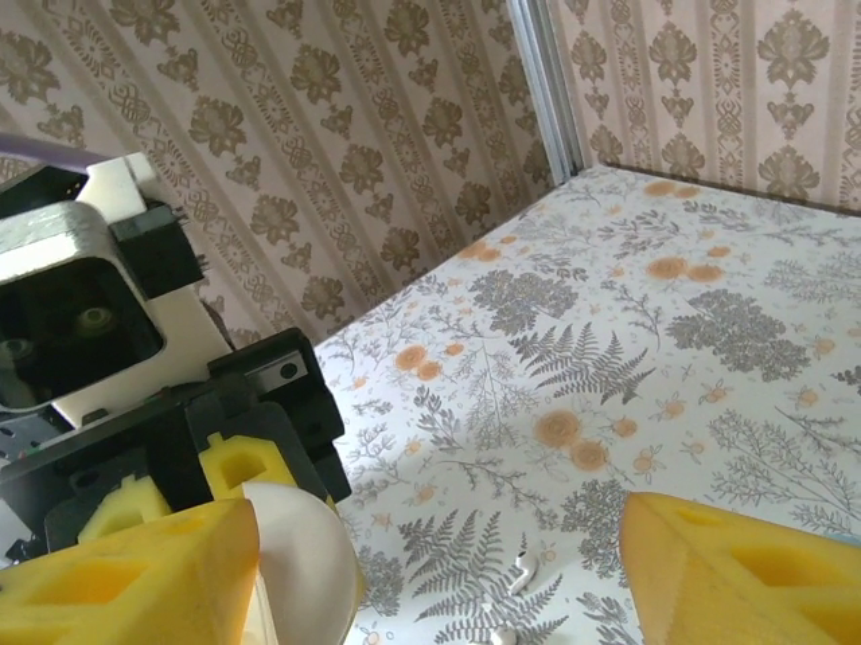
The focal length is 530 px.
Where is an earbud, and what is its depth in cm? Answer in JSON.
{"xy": [528, 563], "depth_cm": 37.7}
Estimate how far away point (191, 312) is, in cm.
16.4
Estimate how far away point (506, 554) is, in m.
0.397
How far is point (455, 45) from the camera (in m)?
0.741
